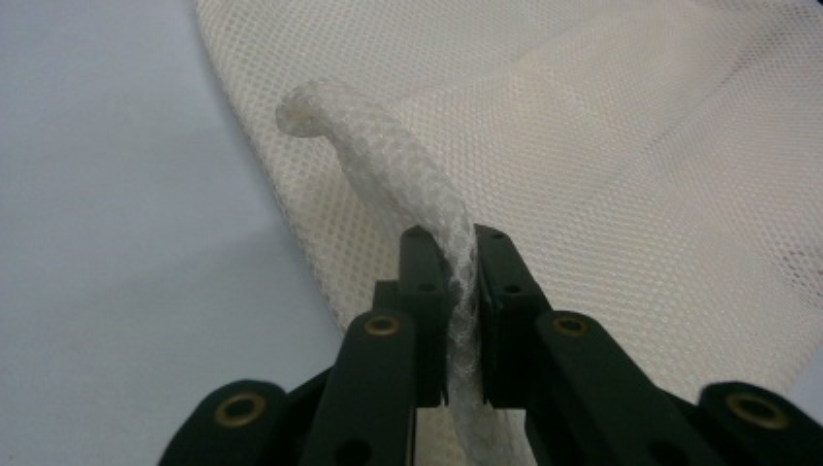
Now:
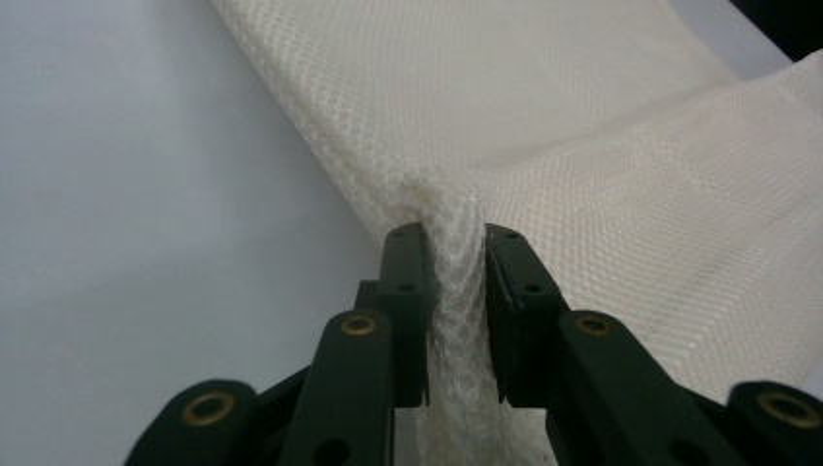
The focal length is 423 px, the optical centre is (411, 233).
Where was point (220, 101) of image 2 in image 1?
[241, 161]
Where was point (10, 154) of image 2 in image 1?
[56, 246]
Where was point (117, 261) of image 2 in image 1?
[163, 341]
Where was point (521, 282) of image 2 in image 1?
on the gripper
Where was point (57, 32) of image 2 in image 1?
[82, 111]
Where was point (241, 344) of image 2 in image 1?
hidden
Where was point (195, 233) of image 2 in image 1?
[232, 304]
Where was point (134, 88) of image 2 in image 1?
[159, 159]
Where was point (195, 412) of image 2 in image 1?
on the gripper
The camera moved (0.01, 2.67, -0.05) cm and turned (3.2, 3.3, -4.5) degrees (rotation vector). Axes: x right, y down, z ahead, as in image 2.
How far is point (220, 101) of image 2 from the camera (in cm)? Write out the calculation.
Match in image 1: (241, 161)
Lens distortion: small
Without the rotation = (241, 161) rotated by (-3.2, -3.3, 4.5) degrees = (219, 169)
Shift in y = 169 - 101 = 68 px
Pixels from centre = 169 - 233 = -64 px
Depth = (focal length * move down - pixels from centre * move ahead) / shift = (423 * 2.67 - (-64) * (-0.05)) / 68 = (1129.41 - 3.2) / 68 = 1126.21 / 68 = 16.6 cm
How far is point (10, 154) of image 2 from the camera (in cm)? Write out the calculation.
Match in image 1: (56, 246)
Lens distortion: small
Without the rotation = (56, 246) rotated by (-3.2, -3.3, 4.5) degrees = (11, 241)
Shift in y = 241 - 154 = 87 px
Pixels from centre = 241 - 233 = 8 px
Depth = (focal length * move down - pixels from centre * move ahead) / shift = (423 * 2.67 - 8 * (-0.05)) / 87 = (1129.41 - (-0.4)) / 87 = 1129.81 / 87 = 13.0 cm
